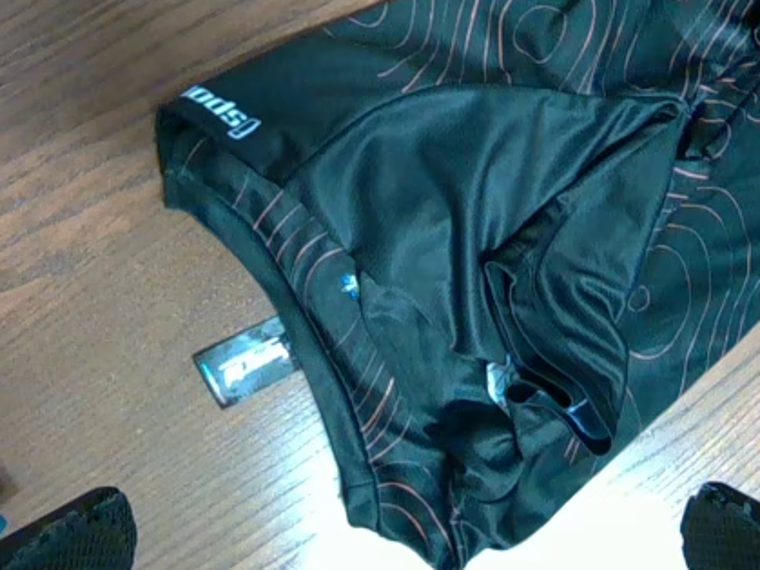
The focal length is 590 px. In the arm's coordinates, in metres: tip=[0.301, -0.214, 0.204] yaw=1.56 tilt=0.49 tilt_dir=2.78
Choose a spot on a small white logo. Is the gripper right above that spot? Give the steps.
Small white logo: pixel (218, 106)
Where the gripper would land: (335, 375)
Offset right in the image ~ -0.056 m
Offset up in the image ~ 0.127 m
Image right, in the arm's axes = (cos(yaw), sin(yaw)) = (cos(1.56), sin(1.56)) = (0.011, 1.000)
Image up, in the arm's axes = (-sin(yaw), cos(yaw)) = (-1.000, 0.011)
Move = offset right * image right + offset up * image up = -0.056 * (0.011, 1.000) + 0.127 * (-1.000, 0.011) = (-0.128, -0.055) m
Goal = tip + move = (0.301, -0.214) + (-0.128, -0.055) = (0.173, -0.269) m
Length of the move = sqrt((-0.128)**2 + (-0.055)**2) = 0.139 m
Lined up (within 0.02 m)? 0.139 >= 0.02, so no
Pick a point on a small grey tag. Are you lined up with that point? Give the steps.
Small grey tag: pixel (243, 365)
Where the gripper would land: (335, 375)
Offset right in the image ~ -0.045 m
Offset up in the image ~ 0.005 m
Image right, in the arm's axes = (cos(yaw), sin(yaw)) = (cos(1.56), sin(1.56)) = (0.011, 1.000)
Image up, in the arm's axes = (-sin(yaw), cos(yaw)) = (-1.000, 0.011)
Move = offset right * image right + offset up * image up = -0.045 * (0.011, 1.000) + 0.005 * (-1.000, 0.011) = (-0.005, -0.045) m
Goal = tip + move = (0.301, -0.214) + (-0.005, -0.045) = (0.296, -0.259) m
Length of the move = sqrt((-0.005)**2 + (-0.045)**2) = 0.045 m
Lined up (within 0.02 m)? 0.045 >= 0.02, so no
